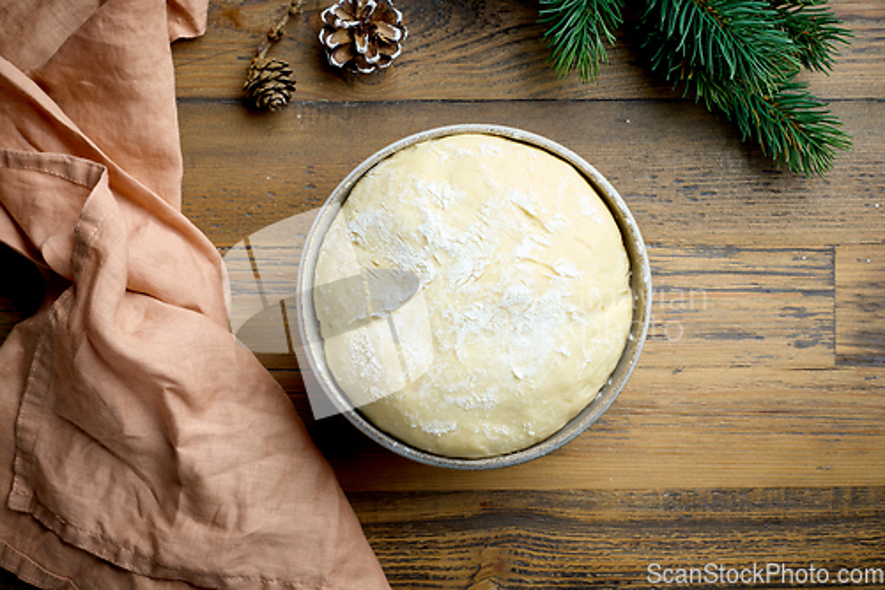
The span of the risen dough from edge to edge is eight inches.
The actual distance between the small pine cone seen at (269, 84) and the round metal baking pan seen at (567, 429) is close to thirteen inches.
The round metal baking pan measures nine inches across.
